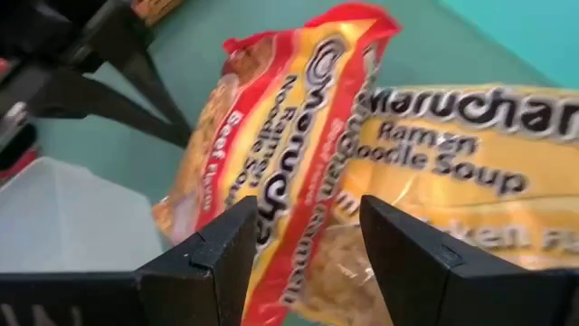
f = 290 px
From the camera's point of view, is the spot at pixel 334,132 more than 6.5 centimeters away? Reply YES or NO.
YES
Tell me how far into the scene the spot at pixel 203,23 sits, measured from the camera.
25.1 centimeters
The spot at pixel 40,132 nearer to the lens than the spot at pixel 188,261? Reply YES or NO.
NO
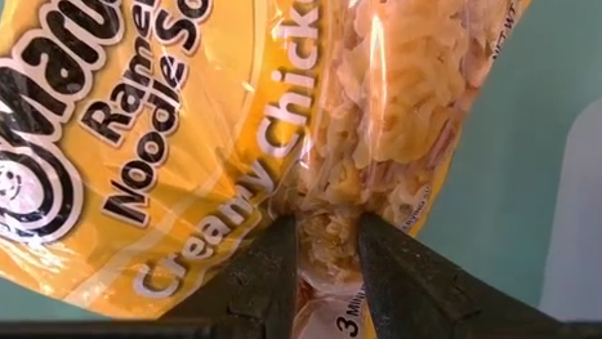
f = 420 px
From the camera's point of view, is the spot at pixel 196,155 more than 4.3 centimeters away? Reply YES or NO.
YES
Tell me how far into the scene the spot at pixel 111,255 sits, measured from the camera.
8.7 centimeters
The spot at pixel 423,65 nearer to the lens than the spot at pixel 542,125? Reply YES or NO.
YES
